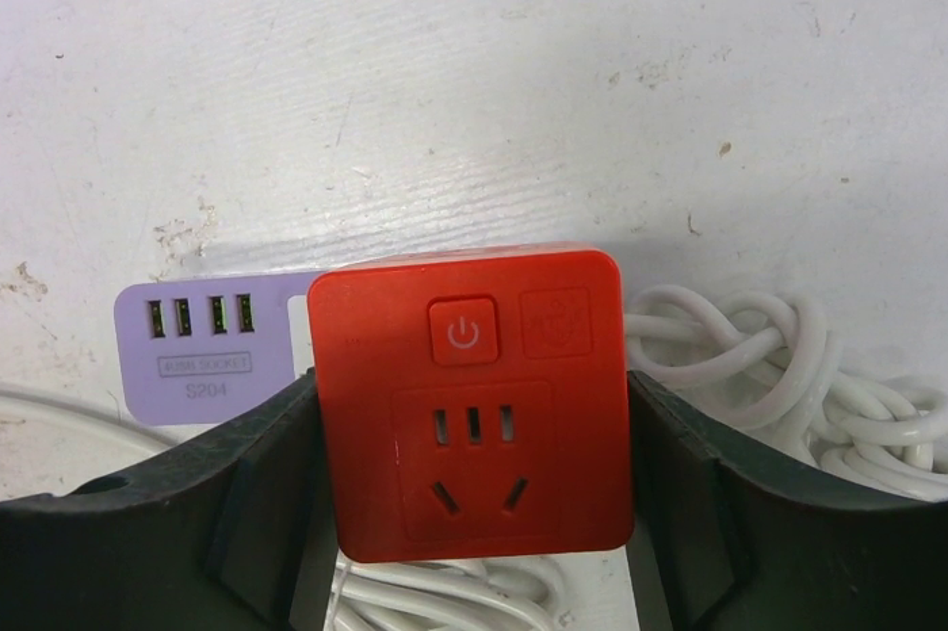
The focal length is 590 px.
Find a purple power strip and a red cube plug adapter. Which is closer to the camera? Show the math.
Purple power strip: at (202, 348), depth ≈ 19.4 cm
Red cube plug adapter: at (471, 389), depth ≈ 10.8 cm
Compare the depths: 10.8 < 19.4
Answer: red cube plug adapter
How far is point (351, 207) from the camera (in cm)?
21.8
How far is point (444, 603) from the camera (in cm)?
20.2
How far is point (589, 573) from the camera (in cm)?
22.3
